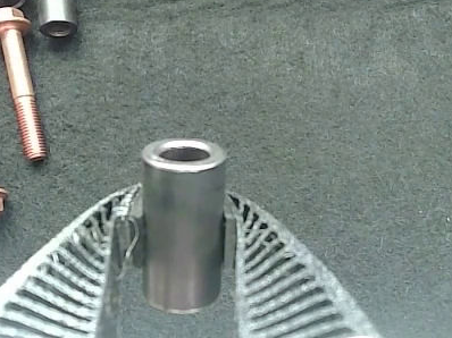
<question>What's your best estimate of how long the sleeve is, in meters?</question>
<answer>Approximately 0.040 metres</answer>
<question>What depth would a depth sensor at the camera report for the sleeve, in meters?</question>
<answer>Approximately 0.114 metres</answer>
<question>how wide the sleeve is, in meters?</question>
<answer>Approximately 0.019 metres</answer>
